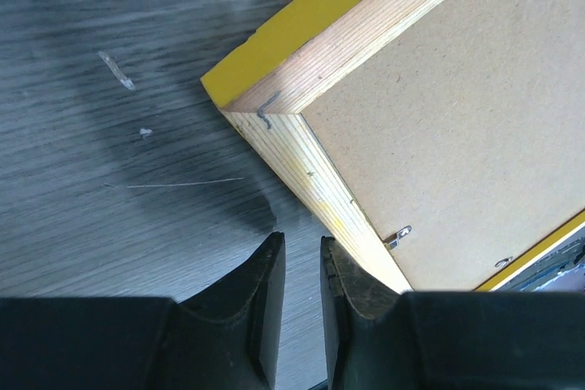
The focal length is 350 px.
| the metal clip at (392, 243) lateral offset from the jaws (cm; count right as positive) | 4.6 |
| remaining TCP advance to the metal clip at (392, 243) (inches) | 0.6 |
